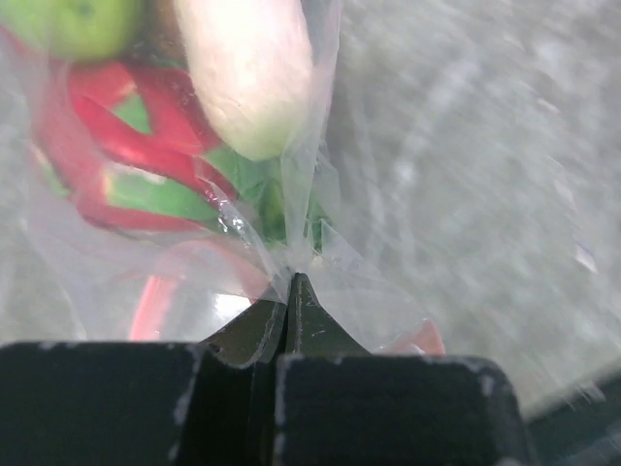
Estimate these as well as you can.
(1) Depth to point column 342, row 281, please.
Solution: 303 mm
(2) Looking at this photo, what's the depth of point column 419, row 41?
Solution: 272 mm
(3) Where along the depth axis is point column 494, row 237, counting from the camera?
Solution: 313 mm
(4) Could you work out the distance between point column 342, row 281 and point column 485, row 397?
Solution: 273 mm
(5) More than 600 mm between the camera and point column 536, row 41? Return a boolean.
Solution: false
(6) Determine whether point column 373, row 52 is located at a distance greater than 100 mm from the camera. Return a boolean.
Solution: true
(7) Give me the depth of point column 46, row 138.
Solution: 255 mm
